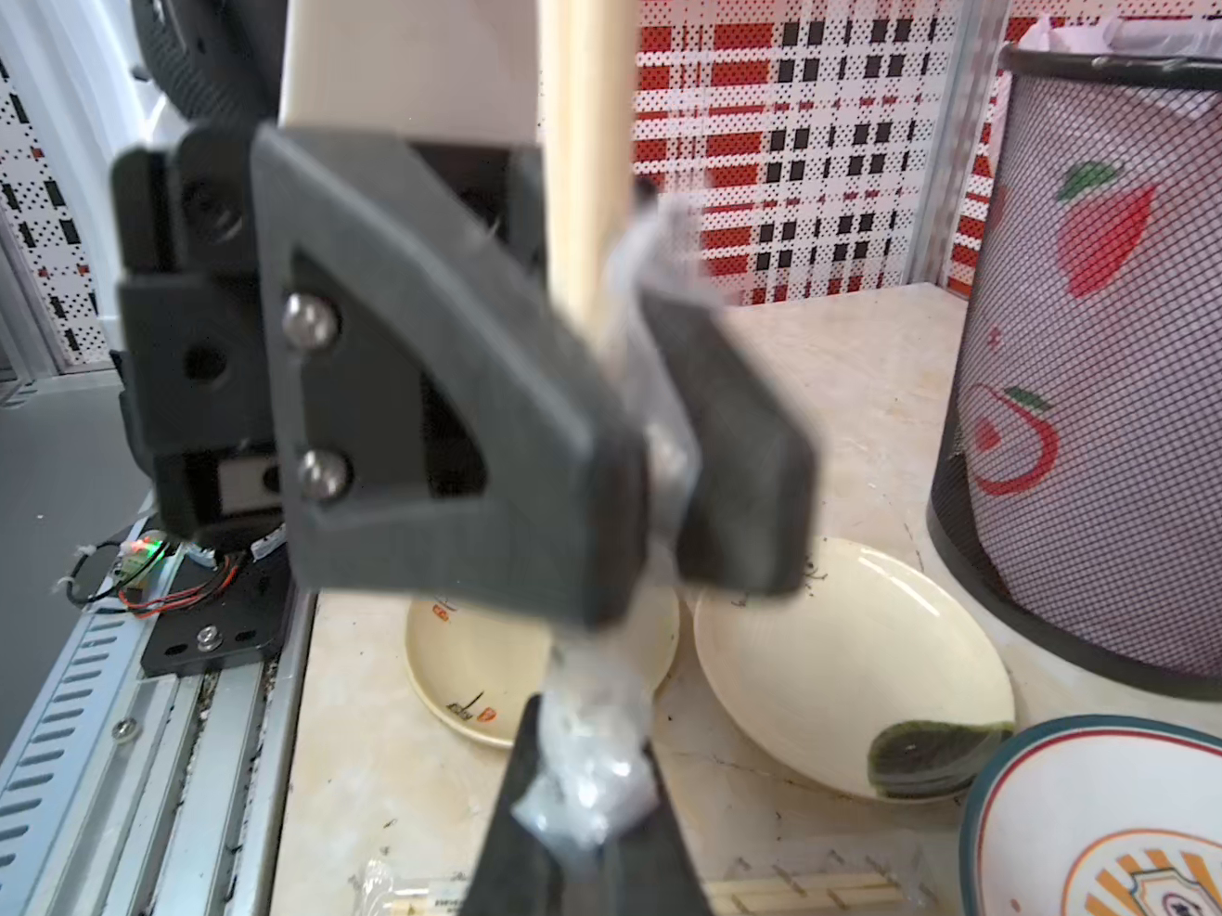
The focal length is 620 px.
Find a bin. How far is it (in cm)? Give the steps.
Location: (1195, 472)
Opposite edges: (1185, 695), (1212, 60)
Size in the image = √((1212 − 1185)² + (695 − 60)²) = 636 px
True size ≈ 28.2 cm
Depth = focal length × true size / size in the image = 620 × 28.2 / 636 = 27.5 cm
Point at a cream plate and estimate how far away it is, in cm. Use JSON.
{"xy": [855, 673], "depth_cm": 32.9}
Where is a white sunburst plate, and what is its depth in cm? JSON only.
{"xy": [1146, 844], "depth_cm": 25.6}
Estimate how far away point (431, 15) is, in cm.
10.7
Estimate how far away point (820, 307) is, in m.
0.741
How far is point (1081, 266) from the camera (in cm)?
28.0
